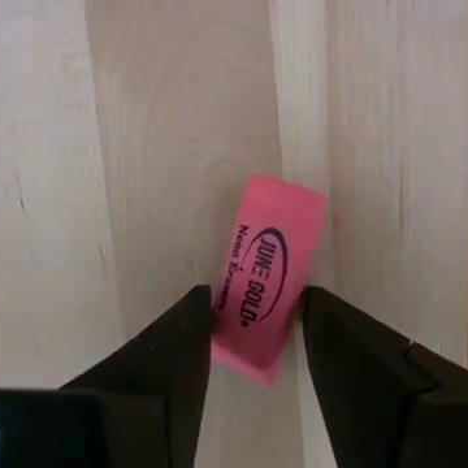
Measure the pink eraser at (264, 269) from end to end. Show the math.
Actual size ~ 4.5 cm
Endpoints: (233, 368), (292, 185)
Size in pixels = sqrt((292 - 233)**2 + (368 - 185)**2) = 192 px
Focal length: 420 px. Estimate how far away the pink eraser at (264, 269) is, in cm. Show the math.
Distance = focal length * actual size / size in pixels = 420 * 4.5 / 192 = 9.8 cm
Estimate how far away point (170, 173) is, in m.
0.10
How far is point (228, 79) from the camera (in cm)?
9.3
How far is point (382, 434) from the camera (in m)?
0.07
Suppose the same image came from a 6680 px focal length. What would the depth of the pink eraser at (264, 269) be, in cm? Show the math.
Distance = focal length * actual size / size in pixels = 6680 * 4.5 / 192 = 156.6 cm
